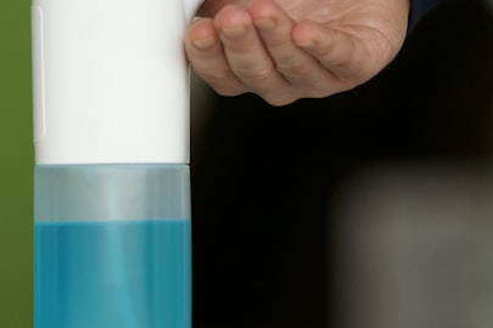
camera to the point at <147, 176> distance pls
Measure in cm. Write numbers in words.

Ninety-seven centimetres

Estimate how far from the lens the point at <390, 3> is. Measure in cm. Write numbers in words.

One hundred seven centimetres

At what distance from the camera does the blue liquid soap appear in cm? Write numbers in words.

Ninety-six centimetres

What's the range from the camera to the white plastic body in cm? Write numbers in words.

Ninety-six centimetres

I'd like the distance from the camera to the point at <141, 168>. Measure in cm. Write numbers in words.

Ninety-seven centimetres

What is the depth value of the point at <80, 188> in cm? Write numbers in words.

Ninety-six centimetres

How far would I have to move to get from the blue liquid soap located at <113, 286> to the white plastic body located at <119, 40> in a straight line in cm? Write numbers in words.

Eleven centimetres

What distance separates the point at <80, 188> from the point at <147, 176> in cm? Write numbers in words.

Three centimetres

